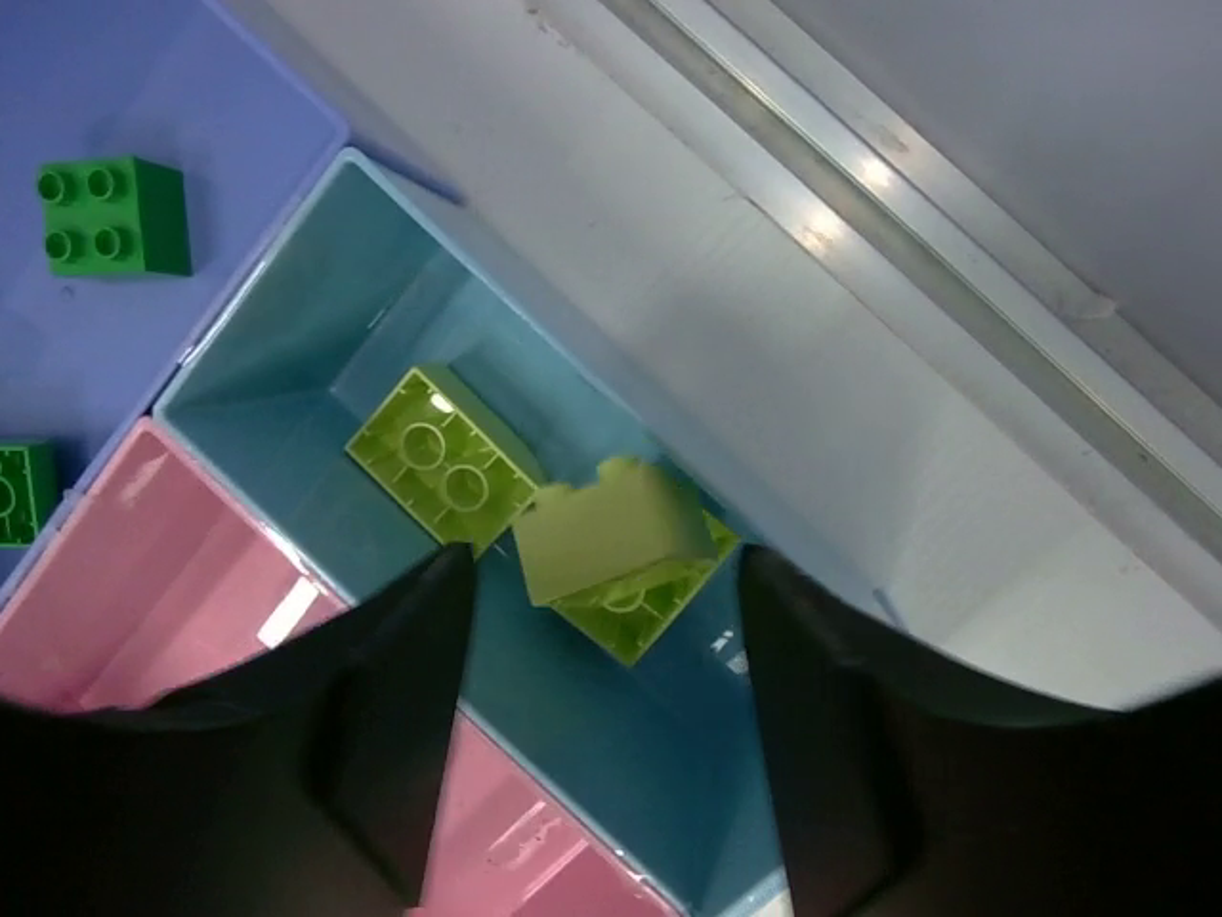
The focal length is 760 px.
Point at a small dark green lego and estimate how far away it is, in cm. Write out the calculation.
Position in the image: (111, 211)
Opposite edges: (112, 159), (114, 274)
Size in pixels = √((114 - 112)² + (274 - 159)²) = 115 px
True size ≈ 3.1 cm
Depth = focal length × true size / size in pixels = 760 × 3.1 / 115 = 20.5 cm
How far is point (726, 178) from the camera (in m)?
0.206
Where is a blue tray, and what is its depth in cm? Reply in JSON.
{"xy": [159, 81], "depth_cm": 22.2}
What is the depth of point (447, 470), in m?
0.200
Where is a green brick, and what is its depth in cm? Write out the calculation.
Position in the image: (434, 447)
Opposite edges: (404, 505), (493, 413)
Size in pixels = √((493 - 404)² + (505 - 413)²) = 128 px
True size ≈ 3.4 cm
Depth = focal length × true size / size in pixels = 760 × 3.4 / 128 = 20.2 cm
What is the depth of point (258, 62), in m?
0.215
